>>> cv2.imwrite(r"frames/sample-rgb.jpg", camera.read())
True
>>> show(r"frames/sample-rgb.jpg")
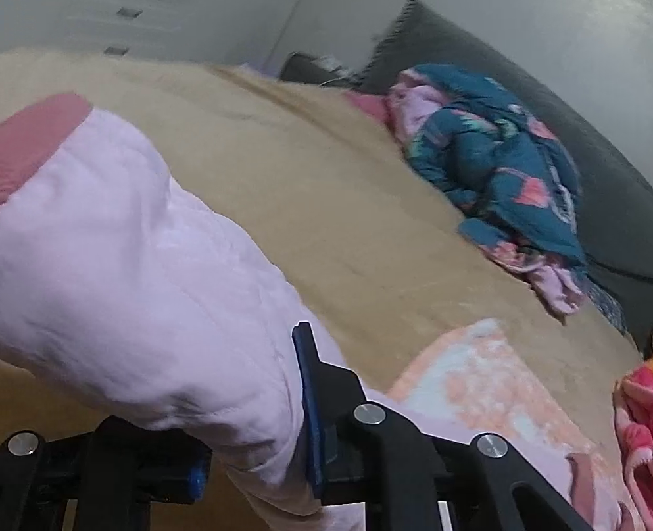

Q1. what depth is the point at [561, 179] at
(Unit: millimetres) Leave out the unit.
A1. 1265

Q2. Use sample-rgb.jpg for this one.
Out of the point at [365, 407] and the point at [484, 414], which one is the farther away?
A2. point at [484, 414]

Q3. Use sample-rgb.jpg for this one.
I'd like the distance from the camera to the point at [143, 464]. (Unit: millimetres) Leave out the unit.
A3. 62

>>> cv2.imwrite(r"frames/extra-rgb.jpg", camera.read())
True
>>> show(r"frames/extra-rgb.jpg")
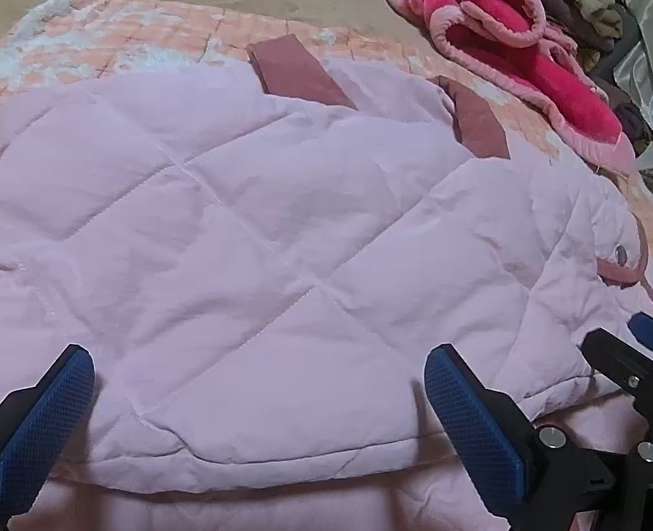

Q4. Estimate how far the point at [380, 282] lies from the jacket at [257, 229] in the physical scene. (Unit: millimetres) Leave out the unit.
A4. 49

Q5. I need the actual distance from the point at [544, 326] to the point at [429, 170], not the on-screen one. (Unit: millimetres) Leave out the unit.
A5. 93

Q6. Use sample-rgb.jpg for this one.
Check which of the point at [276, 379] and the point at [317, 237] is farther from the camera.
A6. point at [317, 237]

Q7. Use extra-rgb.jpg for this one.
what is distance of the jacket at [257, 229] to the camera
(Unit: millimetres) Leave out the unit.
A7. 146

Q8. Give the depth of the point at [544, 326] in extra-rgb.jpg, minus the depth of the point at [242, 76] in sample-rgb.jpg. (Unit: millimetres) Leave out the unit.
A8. -886

